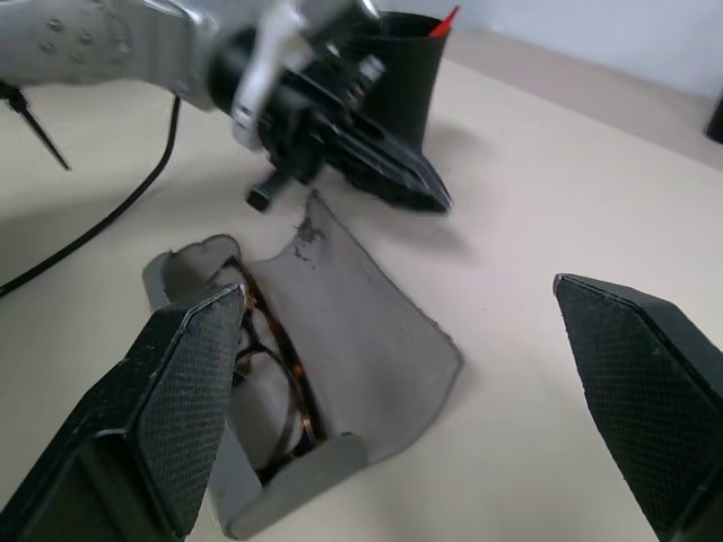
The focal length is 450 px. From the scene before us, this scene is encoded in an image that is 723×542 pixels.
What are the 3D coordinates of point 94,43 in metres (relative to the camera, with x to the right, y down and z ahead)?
(-0.136, -0.118, 0.229)

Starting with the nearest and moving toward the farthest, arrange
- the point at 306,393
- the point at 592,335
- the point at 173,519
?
the point at 173,519 < the point at 592,335 < the point at 306,393

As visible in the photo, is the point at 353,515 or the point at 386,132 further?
the point at 386,132

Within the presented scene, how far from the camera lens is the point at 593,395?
86mm

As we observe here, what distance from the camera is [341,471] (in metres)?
0.174

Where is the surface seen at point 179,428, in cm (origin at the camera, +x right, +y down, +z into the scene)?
(-2.7, 2.4, 6.7)

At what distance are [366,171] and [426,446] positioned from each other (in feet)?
0.478

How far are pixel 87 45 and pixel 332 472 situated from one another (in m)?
0.241

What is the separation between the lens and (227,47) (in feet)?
0.798

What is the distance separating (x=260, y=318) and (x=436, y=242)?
0.413ft

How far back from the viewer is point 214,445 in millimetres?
80

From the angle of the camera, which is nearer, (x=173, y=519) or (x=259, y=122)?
(x=173, y=519)

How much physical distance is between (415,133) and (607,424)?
0.875ft

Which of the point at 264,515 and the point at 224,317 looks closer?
the point at 224,317

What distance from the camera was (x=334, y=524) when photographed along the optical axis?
0.552 feet

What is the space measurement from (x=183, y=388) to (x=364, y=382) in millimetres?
156

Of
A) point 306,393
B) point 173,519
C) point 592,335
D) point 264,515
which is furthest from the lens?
point 306,393

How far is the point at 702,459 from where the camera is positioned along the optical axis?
0.193 ft

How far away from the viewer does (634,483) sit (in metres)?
0.073

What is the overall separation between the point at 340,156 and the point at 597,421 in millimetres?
196

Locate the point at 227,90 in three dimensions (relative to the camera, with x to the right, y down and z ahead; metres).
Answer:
(-0.073, -0.103, 0.252)

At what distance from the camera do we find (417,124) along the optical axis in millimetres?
312

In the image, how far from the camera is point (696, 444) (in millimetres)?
60
